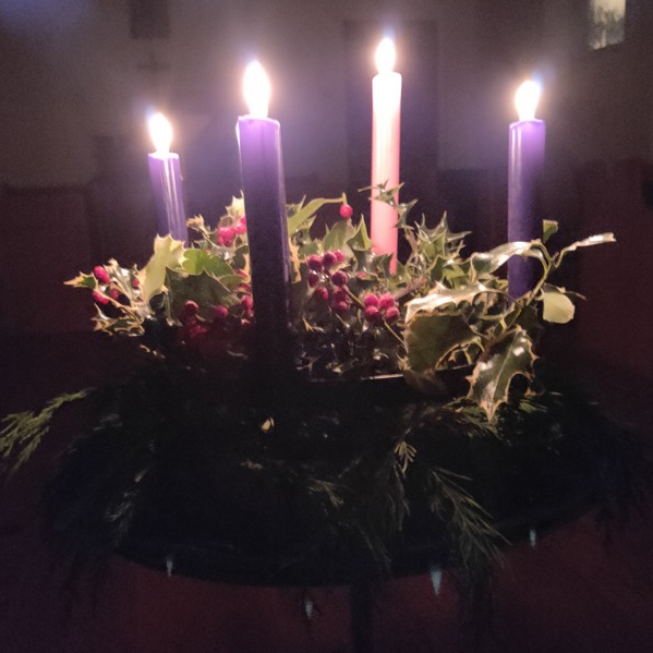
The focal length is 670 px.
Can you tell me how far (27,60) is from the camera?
438cm

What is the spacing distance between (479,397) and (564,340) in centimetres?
239

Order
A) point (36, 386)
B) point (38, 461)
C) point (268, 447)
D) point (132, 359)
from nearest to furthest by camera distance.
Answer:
1. point (268, 447)
2. point (132, 359)
3. point (38, 461)
4. point (36, 386)

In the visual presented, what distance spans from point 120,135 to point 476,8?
260 centimetres

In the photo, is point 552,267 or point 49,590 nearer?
point 552,267

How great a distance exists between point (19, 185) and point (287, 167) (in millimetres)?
1803

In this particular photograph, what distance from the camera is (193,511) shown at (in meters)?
0.43

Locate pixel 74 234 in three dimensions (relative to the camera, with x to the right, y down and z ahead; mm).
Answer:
(-1243, -452, 3331)

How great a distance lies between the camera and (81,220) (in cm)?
332

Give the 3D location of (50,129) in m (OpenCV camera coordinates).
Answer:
(-1.82, -1.30, 4.47)

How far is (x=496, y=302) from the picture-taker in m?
0.50

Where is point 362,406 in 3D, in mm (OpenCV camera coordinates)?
(24, 52, 435)

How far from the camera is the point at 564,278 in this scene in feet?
8.84

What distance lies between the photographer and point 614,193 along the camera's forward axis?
237 centimetres

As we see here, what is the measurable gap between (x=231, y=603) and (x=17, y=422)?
0.83 m

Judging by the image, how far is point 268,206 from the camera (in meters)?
0.42

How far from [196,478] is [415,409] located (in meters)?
0.15

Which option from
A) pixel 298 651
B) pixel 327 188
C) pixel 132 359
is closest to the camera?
pixel 132 359

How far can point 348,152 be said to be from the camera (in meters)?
4.72

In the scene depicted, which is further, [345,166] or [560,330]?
[345,166]

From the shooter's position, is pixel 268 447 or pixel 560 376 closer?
pixel 268 447

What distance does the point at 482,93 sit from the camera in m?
4.72

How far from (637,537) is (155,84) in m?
4.17
